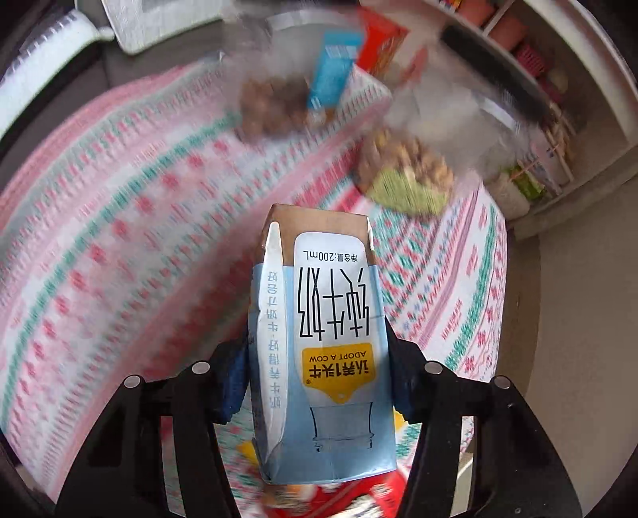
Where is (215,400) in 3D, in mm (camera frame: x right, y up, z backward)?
(-33, -45, -64)

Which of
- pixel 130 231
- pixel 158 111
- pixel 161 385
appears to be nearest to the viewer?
pixel 161 385

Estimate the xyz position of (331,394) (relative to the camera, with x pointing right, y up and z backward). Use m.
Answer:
(0.005, -0.051, -0.083)

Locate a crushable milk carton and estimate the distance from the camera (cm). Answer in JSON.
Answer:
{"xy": [323, 351], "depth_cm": 9.2}

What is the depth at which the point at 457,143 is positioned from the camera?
5.51 inches

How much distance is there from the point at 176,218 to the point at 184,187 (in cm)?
2.9

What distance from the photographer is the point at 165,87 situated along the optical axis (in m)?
0.213

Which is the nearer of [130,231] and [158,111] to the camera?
[130,231]

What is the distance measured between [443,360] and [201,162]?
280 millimetres

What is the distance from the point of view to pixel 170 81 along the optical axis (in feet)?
0.719

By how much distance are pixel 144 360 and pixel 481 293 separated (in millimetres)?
314

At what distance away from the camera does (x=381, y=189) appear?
0.667 ft

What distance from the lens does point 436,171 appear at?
0.171 meters

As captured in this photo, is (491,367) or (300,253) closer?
(300,253)

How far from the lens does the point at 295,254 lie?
0.108m

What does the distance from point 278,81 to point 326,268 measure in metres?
0.156

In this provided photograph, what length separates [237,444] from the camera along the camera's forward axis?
0.426 feet

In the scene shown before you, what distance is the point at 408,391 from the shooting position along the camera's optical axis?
7.0 cm
